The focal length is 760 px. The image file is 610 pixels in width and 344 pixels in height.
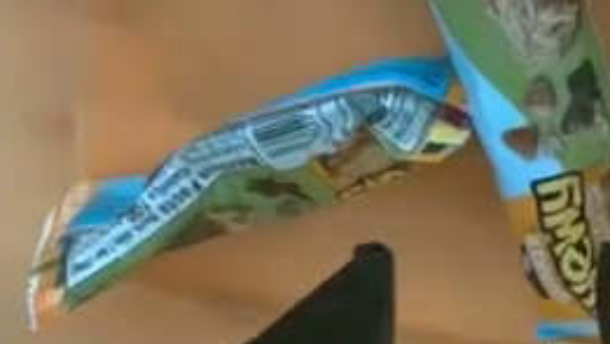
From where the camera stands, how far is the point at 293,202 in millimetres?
184

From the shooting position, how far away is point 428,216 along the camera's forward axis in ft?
0.593

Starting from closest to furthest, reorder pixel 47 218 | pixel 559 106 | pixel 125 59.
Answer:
1. pixel 559 106
2. pixel 125 59
3. pixel 47 218

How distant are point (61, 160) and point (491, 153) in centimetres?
14.0

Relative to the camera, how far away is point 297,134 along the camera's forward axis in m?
0.168

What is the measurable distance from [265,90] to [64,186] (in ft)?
0.251

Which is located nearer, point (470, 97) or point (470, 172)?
point (470, 97)

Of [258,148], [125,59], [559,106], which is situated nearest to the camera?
[559,106]

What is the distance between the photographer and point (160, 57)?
0.700ft

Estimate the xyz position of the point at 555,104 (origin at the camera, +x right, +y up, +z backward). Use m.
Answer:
(0.048, 0.013, -0.142)

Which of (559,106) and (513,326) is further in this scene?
(513,326)

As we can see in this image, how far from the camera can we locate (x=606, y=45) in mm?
154

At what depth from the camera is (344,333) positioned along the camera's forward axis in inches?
3.03

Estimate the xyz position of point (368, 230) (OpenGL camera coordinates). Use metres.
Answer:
(0.016, -0.014, -0.190)

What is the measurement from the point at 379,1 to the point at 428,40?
0.051ft

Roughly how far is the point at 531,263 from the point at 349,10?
0.247 ft

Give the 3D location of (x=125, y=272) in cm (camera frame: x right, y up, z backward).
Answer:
(-4.2, -2.4, -19.4)

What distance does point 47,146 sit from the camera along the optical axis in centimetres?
23.9

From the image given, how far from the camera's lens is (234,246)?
21.3 cm

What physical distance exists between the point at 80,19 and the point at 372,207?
100 mm

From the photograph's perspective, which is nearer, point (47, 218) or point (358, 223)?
point (358, 223)

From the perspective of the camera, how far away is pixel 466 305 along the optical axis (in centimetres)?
18.1

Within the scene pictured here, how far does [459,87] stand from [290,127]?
3.8cm
